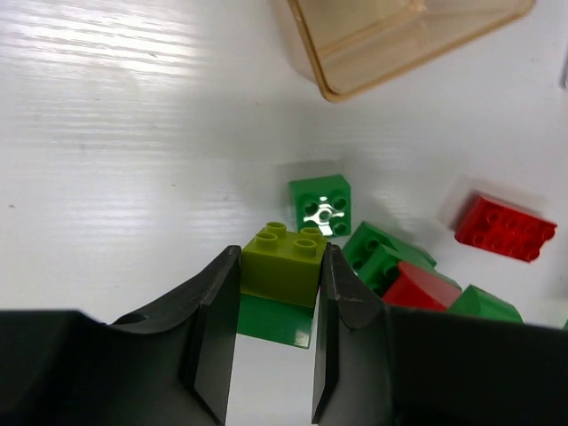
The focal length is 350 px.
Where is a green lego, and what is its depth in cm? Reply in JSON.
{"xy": [322, 199], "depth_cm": 19.0}
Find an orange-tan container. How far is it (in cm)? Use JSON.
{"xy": [361, 43], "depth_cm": 17.6}
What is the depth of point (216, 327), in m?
0.065
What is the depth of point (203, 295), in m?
0.092
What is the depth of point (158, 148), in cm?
18.3
